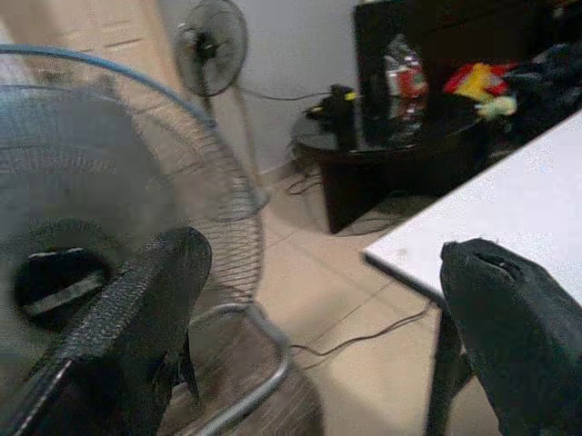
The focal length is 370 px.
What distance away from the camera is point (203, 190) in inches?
14.86

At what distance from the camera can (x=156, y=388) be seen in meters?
0.069

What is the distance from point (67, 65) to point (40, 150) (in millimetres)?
74

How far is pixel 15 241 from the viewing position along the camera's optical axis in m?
0.300

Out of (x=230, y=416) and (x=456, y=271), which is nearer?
(x=456, y=271)

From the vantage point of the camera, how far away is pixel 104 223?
0.330m

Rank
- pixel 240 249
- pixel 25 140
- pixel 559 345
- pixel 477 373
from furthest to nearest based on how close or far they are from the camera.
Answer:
pixel 240 249 → pixel 25 140 → pixel 477 373 → pixel 559 345

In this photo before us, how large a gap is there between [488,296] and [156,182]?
327mm

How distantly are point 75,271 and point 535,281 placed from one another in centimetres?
34.4

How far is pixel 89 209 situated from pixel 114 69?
0.125 metres

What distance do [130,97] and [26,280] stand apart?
18.0 cm

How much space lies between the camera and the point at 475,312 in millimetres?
83

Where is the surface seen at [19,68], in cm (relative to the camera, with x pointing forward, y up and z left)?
(29.0, 12.0, 22.0)

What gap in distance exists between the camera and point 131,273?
7.0 cm

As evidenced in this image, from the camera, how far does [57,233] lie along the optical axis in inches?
12.30

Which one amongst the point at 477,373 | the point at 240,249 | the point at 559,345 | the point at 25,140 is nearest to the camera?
the point at 559,345

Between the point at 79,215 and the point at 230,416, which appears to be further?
the point at 230,416

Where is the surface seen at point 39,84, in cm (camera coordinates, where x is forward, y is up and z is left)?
(29.6, 11.0, 20.8)

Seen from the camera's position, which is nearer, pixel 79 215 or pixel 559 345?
pixel 559 345

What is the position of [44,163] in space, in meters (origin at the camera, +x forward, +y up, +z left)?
(0.303, 0.046, 0.209)

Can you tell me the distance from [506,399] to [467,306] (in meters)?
0.020

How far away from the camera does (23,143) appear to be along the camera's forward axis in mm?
295

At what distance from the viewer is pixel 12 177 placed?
294 millimetres
